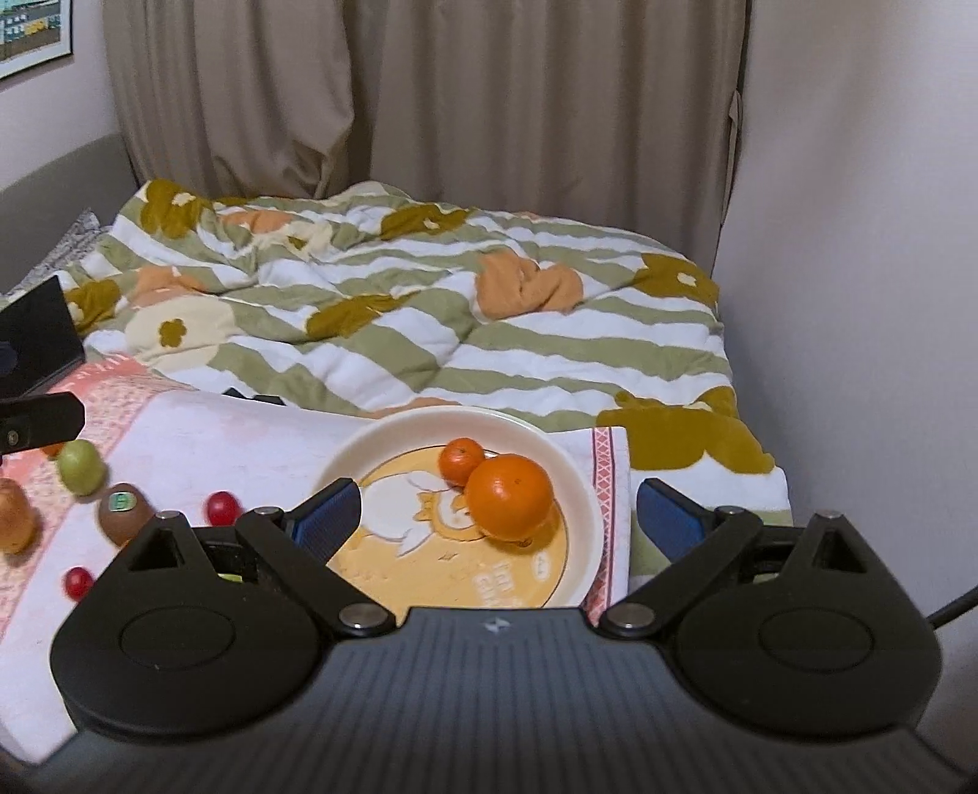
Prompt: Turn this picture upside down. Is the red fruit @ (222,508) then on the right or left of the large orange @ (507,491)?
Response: right

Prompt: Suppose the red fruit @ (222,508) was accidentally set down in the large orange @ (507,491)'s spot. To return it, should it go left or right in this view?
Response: left

